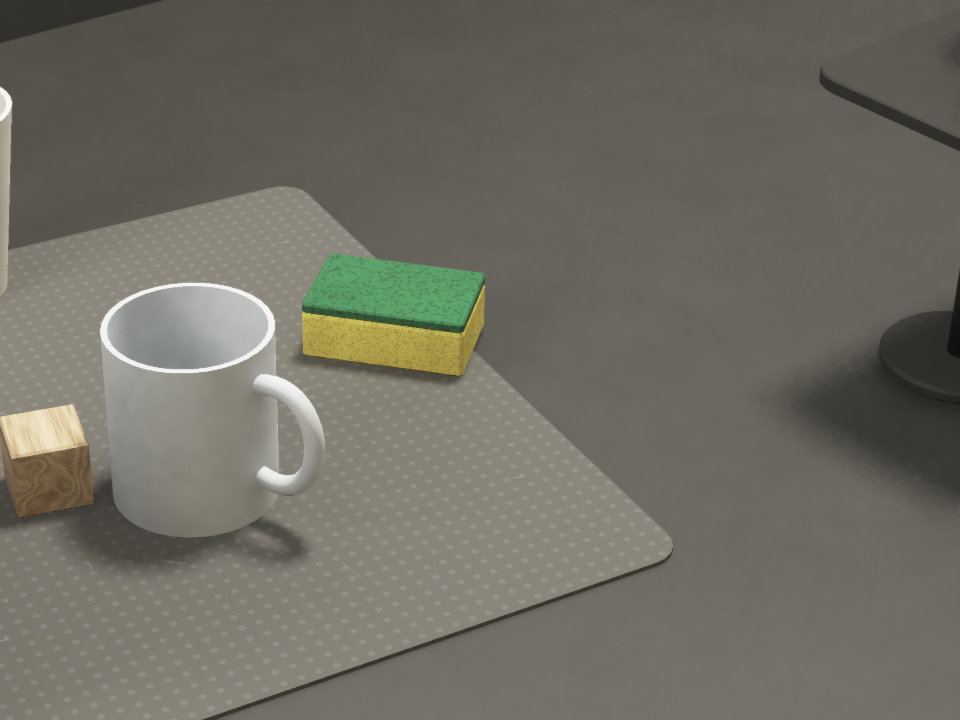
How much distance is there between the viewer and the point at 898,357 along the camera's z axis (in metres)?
1.245

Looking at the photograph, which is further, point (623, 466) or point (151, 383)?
point (623, 466)

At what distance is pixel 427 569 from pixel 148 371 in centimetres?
16.4

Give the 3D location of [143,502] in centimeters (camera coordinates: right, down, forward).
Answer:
(-16.3, 6.9, 109.5)

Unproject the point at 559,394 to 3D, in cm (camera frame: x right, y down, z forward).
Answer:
(4.3, 1.9, 122.0)

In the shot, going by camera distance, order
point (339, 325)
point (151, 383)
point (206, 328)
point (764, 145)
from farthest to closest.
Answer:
1. point (764, 145)
2. point (339, 325)
3. point (206, 328)
4. point (151, 383)

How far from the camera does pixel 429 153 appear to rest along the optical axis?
1.458m

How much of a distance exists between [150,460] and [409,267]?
0.237 meters

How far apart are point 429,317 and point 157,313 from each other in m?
0.163

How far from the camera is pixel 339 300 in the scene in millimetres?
1227

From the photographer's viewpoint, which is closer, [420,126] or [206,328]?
[206,328]

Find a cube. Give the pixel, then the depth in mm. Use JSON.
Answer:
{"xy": [46, 461], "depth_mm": 1097}

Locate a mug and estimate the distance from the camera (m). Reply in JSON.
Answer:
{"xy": [202, 419], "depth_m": 1.064}

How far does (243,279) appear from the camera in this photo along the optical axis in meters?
1.311

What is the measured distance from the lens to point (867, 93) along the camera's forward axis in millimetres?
1129

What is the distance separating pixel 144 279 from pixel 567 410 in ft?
0.893

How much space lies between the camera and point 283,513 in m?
1.118

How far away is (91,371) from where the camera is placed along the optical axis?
1.224 m

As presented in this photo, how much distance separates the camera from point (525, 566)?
108.6 cm
